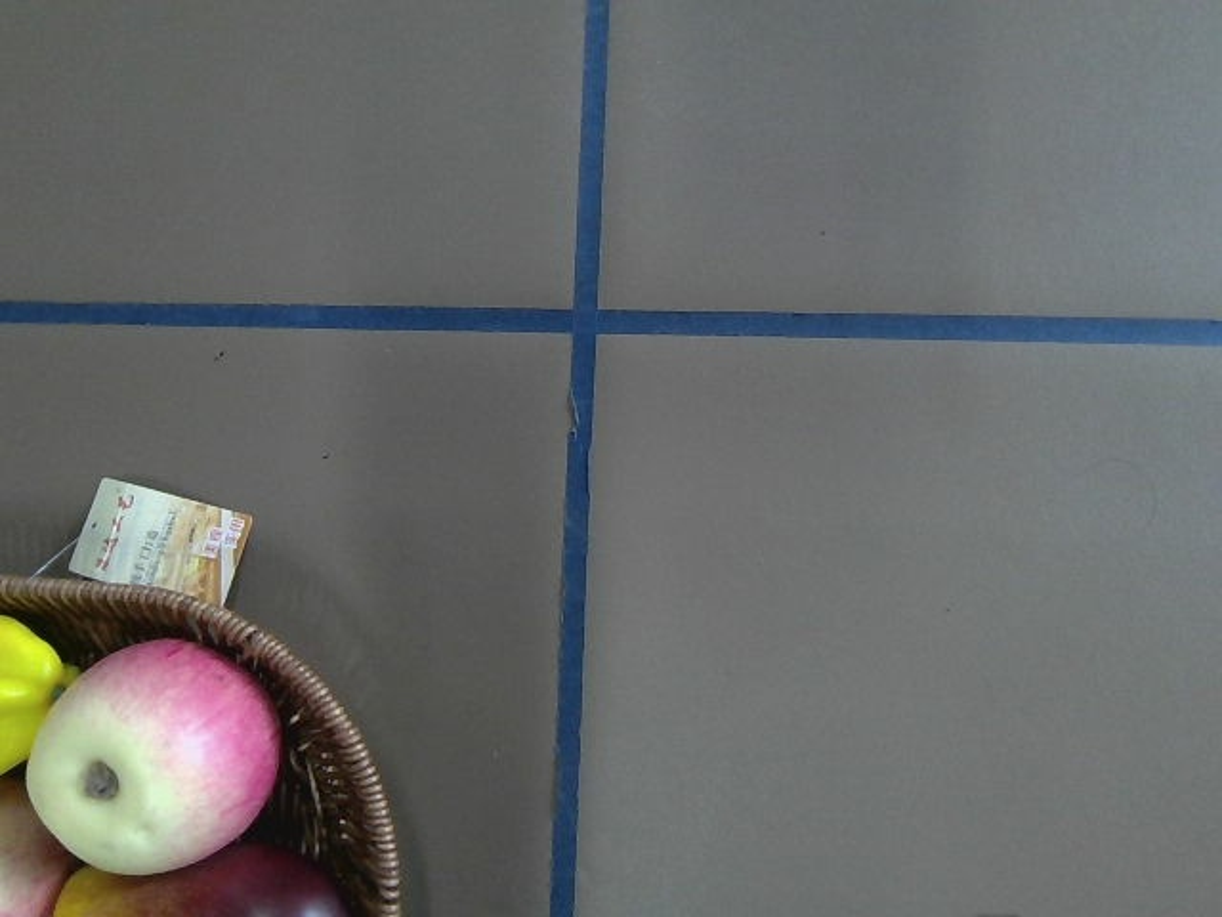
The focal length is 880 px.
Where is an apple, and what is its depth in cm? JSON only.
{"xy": [155, 759], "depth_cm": 29.5}
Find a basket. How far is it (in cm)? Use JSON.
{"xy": [329, 810], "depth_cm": 36.0}
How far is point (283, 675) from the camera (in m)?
0.333
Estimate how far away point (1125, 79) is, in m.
0.349
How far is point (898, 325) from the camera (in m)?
0.356
